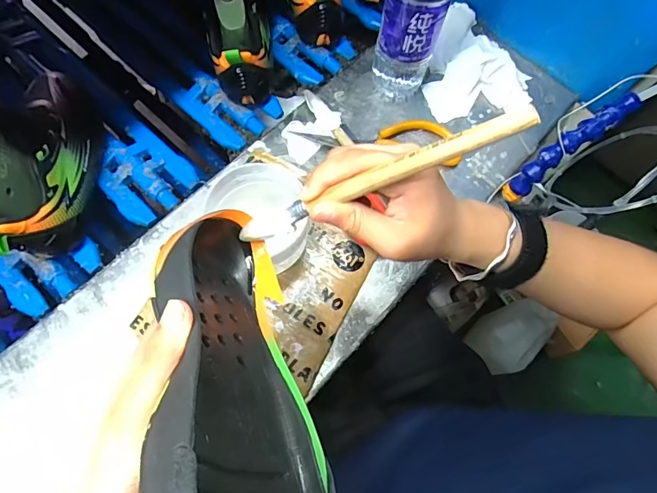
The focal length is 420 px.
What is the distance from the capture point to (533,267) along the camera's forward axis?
28.7cm

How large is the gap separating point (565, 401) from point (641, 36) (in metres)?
1.136

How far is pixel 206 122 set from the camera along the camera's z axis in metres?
0.532

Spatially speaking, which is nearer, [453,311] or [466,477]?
[466,477]

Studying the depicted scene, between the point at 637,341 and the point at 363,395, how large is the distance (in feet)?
0.864

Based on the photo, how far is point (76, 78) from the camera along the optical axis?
1.832 ft

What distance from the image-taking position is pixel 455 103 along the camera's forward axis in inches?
20.59

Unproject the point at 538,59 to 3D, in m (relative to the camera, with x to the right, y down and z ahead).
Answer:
(0.279, -0.248, 0.557)

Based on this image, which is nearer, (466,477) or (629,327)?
(466,477)

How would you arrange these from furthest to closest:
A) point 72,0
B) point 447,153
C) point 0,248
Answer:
point 72,0 → point 0,248 → point 447,153

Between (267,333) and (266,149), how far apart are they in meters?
0.273

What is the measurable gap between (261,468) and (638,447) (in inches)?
7.46

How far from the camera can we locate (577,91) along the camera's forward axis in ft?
1.811

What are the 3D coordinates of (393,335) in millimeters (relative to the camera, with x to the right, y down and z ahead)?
(86, 116, 550)

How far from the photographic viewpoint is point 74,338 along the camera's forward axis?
1.320 feet

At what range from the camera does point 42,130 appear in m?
0.425

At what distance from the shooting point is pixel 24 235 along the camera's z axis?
39.2 cm

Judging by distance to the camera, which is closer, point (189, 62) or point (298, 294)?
point (298, 294)

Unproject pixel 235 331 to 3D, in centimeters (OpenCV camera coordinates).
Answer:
(-5.6, 5.1, 25.4)

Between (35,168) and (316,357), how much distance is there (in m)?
0.323

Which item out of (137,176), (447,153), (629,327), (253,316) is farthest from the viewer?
(137,176)

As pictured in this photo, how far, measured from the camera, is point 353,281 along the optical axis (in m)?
0.430

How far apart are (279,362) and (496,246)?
16.1 cm
